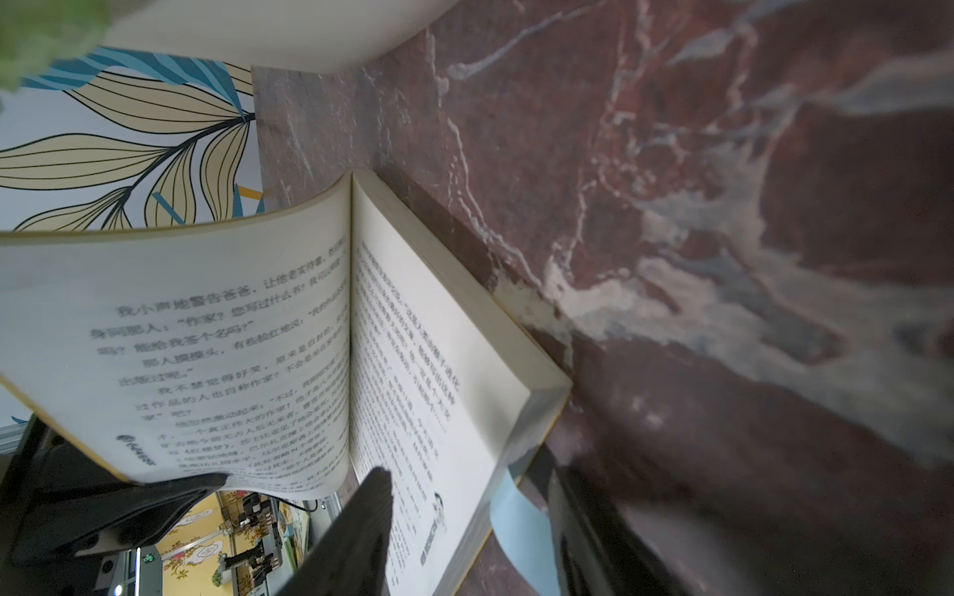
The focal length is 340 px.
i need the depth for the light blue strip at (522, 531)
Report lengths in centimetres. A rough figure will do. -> 10 cm or so.
